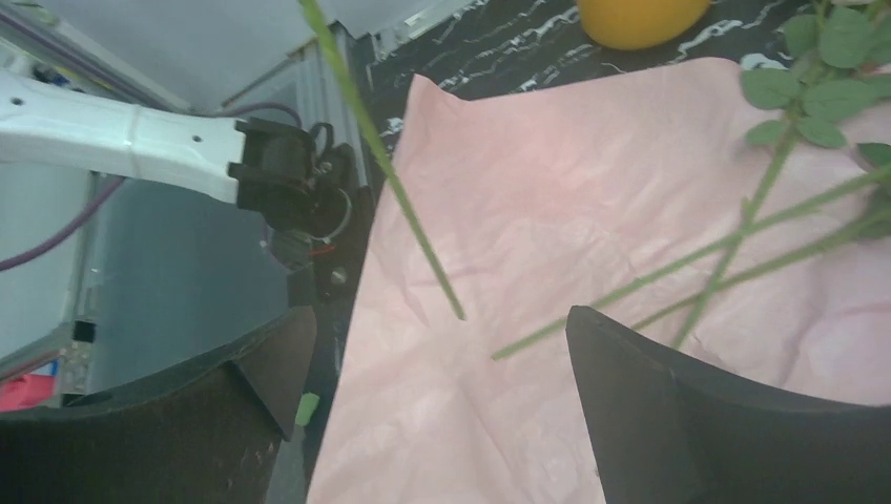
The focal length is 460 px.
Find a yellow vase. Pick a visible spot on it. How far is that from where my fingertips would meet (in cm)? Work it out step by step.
Where the fingertips would meet: pixel (440, 315), depth ≈ 14.9 cm
Yellow vase: pixel (626, 23), depth ≈ 40.2 cm
Ahead = object depth − fingertip depth = 40.2 − 14.9 = 25.3 cm
Right of the fingertips ≈ 16.3 cm
Down from the fingertips ≈ -22.7 cm
Straight-line distance = √(ahead² + right² + down²) = √(25.3² + 16.3² + (-22.7)²) = 37.7 cm
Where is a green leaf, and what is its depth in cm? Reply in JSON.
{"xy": [771, 86], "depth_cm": 35.1}
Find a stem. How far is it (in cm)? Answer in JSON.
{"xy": [867, 179], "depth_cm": 30.0}
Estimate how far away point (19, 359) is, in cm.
75.4
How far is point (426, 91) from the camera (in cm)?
47.6
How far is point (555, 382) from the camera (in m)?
0.369
